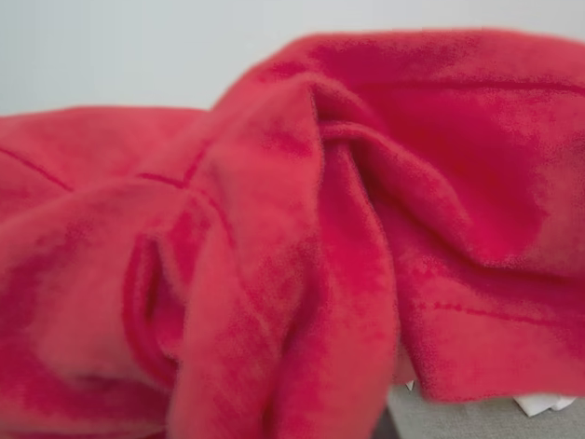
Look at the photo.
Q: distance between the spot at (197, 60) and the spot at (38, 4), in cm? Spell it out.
Twenty centimetres
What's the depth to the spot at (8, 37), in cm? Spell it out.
Fifty-eight centimetres
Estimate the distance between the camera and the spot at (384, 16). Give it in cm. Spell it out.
Fifty-five centimetres
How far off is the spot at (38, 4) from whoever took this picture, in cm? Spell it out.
Fifty-seven centimetres
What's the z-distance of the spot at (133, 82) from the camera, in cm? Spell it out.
Fifty-nine centimetres
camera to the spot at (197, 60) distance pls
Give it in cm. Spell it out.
Fifty-eight centimetres
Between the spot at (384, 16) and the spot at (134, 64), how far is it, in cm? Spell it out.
Thirty-one centimetres
